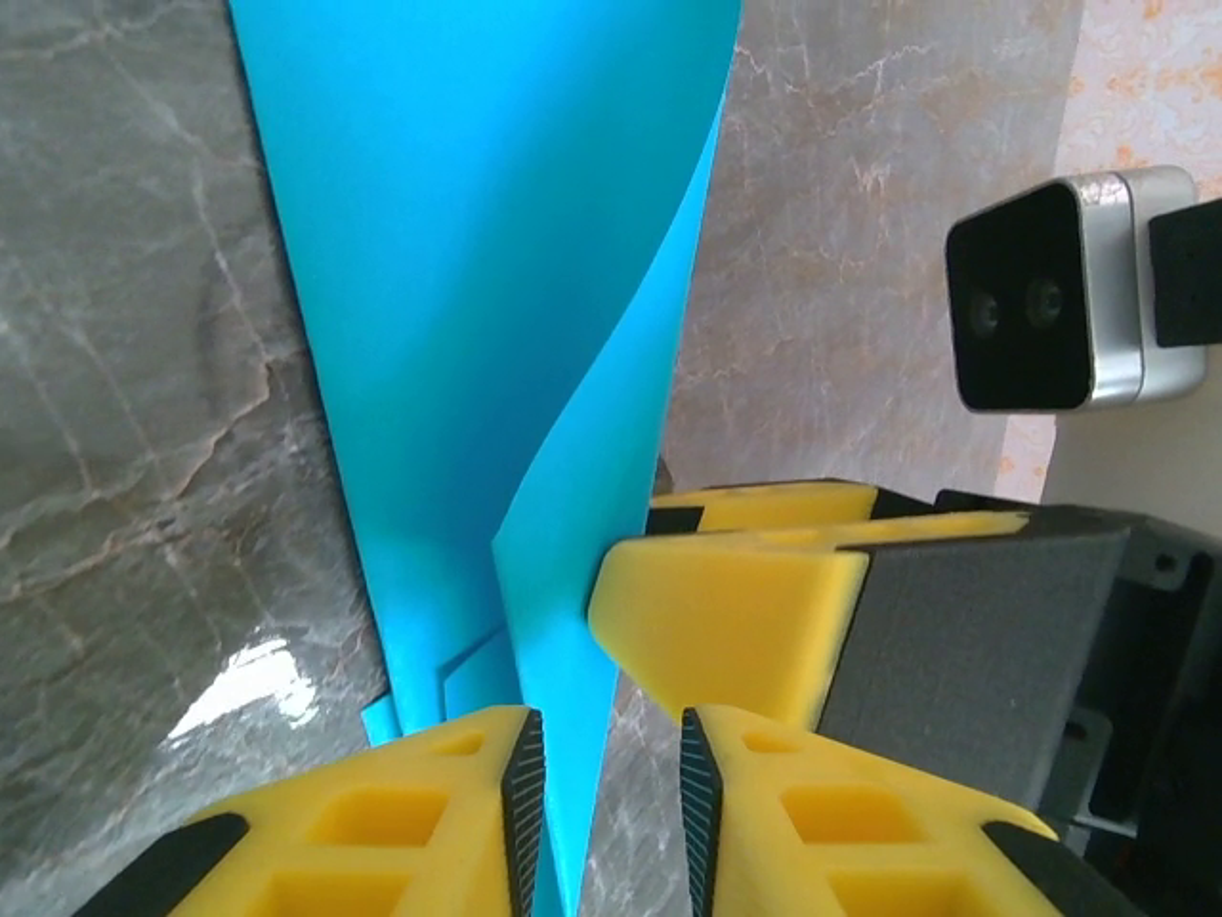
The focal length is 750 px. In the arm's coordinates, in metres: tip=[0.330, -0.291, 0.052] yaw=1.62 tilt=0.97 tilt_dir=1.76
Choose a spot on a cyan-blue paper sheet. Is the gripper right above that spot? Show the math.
Cyan-blue paper sheet: pixel (489, 167)
Where the gripper would land: (414, 646)
Offset right in the picture ~ 0.020 m
Offset up in the picture ~ 0.068 m
Picture right, in the arm's axes = (cos(yaw), sin(yaw)) = (cos(1.62), sin(1.62)) = (-0.049, 0.999)
Picture up, in the arm's axes = (-sin(yaw), cos(yaw)) = (-0.999, -0.049)
Move = offset right * picture right + offset up * picture up = 0.020 * (-0.049, 0.999) + 0.068 * (-0.999, -0.049) = (-0.069, 0.017) m
New position = tip + move = (0.330, -0.291) + (-0.069, 0.017) = (0.261, -0.274) m
Distance to move = sqrt((-0.069)**2 + 0.017**2) = 0.071 m
Lined up (within 0.02 m)? 0.071 >= 0.02, so no
